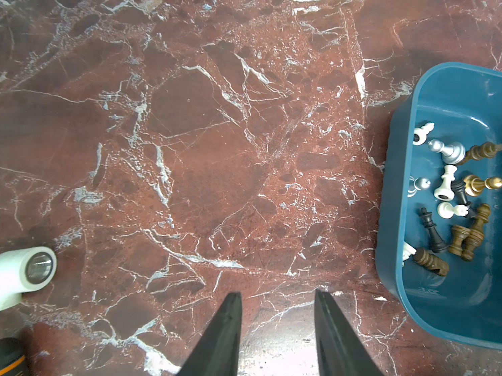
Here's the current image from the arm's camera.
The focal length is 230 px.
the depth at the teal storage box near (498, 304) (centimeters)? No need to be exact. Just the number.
25
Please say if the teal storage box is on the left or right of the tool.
right
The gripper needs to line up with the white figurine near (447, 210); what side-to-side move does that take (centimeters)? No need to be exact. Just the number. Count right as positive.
20
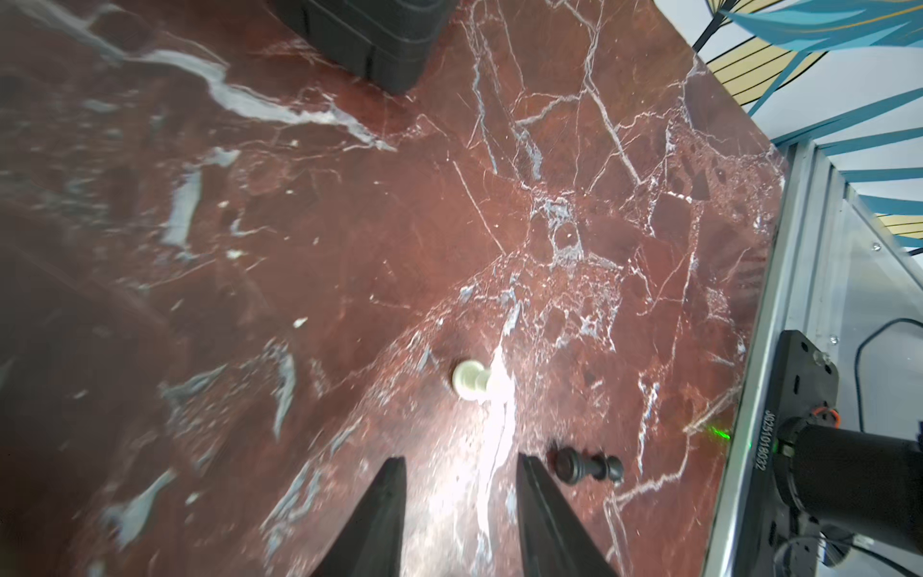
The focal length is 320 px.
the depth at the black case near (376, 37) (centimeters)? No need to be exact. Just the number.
15
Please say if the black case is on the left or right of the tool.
left
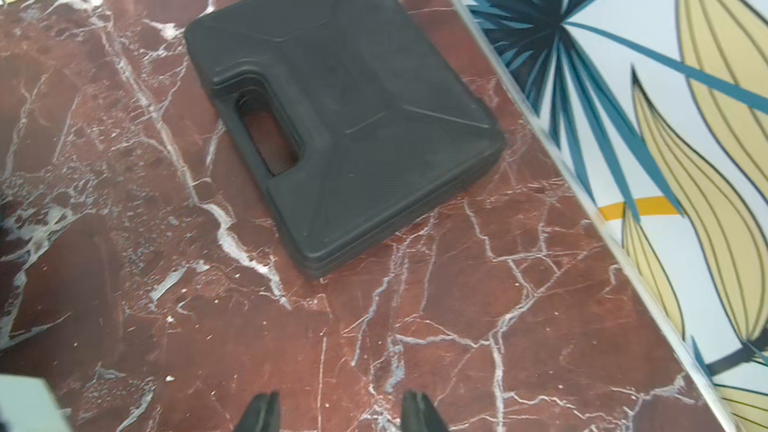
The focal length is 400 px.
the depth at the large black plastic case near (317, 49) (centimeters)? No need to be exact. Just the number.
33
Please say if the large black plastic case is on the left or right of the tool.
left
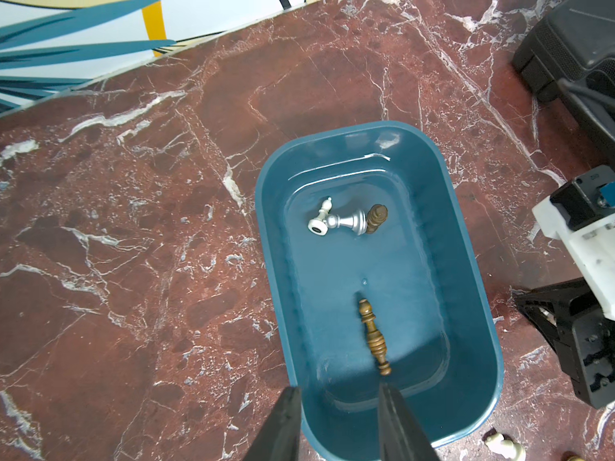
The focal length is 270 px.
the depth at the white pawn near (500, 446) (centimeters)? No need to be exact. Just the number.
26
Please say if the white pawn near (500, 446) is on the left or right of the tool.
right
